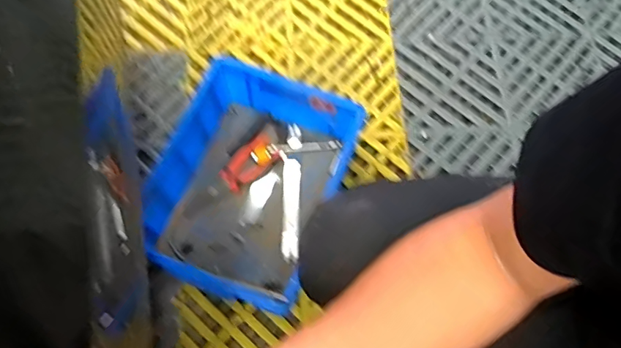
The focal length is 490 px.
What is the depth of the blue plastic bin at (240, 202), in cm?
79.2
